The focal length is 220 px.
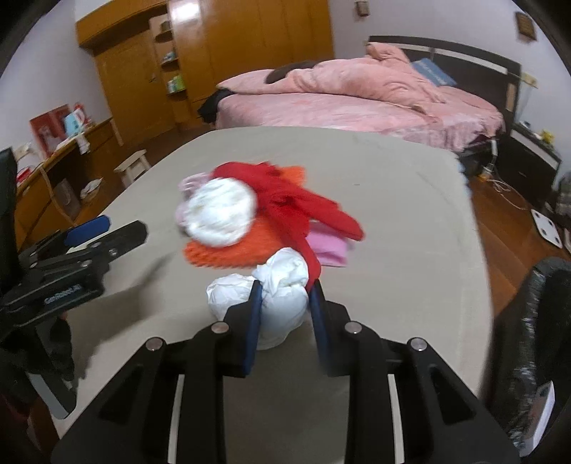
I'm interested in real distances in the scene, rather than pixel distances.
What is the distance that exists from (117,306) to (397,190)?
33.5 centimetres

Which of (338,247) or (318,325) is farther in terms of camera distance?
(338,247)

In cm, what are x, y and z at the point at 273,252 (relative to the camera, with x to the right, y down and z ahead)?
(-1.0, 1.4, 16.4)

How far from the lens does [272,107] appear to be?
76.3 cm

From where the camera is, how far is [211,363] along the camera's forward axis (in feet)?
0.188

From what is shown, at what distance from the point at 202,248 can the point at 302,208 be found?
0.093 metres

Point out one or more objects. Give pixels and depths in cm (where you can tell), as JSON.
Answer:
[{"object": "black-lined bin", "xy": [535, 338]}, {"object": "beige table", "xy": [392, 199], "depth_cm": 22.2}, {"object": "crumpled white paper wad", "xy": [281, 299], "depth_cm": 10.2}]

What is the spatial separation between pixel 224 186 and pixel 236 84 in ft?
5.278

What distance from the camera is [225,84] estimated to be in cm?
141.3

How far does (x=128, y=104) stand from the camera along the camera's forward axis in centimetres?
222.8

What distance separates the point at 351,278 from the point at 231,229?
0.100 m

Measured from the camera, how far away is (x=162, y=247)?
21.6 cm

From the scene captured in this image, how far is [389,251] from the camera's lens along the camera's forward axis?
0.576 ft

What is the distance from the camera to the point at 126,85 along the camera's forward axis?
2020mm

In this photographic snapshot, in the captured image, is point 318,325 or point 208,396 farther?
point 318,325

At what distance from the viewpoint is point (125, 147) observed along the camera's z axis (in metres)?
2.636

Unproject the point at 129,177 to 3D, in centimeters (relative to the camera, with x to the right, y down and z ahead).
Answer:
(-125.5, -45.3, 137.4)
